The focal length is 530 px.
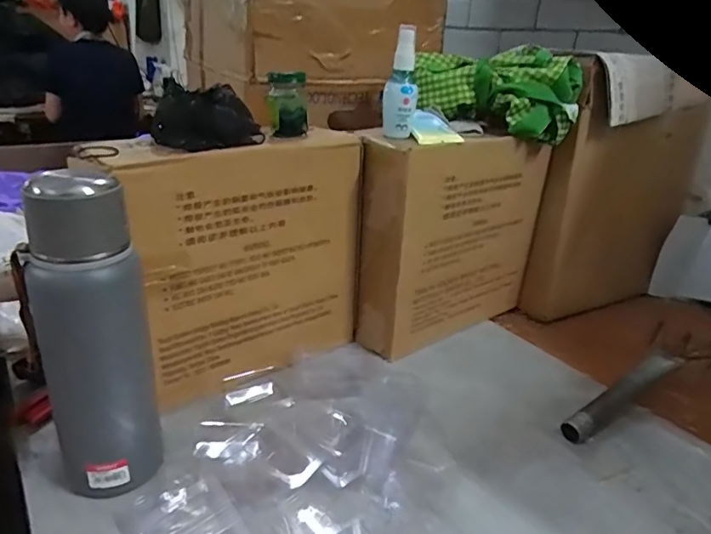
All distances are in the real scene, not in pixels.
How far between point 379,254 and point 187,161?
265 millimetres

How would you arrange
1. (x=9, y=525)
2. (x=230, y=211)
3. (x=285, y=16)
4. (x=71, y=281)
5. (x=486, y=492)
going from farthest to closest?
1. (x=285, y=16)
2. (x=9, y=525)
3. (x=230, y=211)
4. (x=486, y=492)
5. (x=71, y=281)

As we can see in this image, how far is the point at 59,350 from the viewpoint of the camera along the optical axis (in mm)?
430

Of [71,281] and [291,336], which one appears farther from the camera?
[291,336]

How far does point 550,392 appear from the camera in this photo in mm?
629

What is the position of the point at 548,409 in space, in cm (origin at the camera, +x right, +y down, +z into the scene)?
(22.0, 16.3, 60.2)

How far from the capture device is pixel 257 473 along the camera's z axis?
472 mm

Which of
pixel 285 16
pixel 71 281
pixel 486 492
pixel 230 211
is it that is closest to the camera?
pixel 71 281

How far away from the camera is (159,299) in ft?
1.689

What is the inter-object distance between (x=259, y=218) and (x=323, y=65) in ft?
1.115

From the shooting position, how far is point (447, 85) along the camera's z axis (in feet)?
2.285

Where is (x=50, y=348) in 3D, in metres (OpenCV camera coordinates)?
(-0.248, 0.066, 0.428)

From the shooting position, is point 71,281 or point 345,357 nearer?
point 71,281

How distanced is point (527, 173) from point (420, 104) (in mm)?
176

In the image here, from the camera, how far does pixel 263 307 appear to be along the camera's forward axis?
1.981 ft

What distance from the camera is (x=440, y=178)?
2.015 feet

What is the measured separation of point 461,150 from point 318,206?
180mm

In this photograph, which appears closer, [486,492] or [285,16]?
[486,492]

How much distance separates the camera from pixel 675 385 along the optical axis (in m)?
0.663

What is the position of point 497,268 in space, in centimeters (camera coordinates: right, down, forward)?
(20.4, 0.2, 75.3)

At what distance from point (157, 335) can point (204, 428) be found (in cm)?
10.5

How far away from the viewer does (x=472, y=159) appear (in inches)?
25.09

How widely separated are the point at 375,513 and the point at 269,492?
93 millimetres
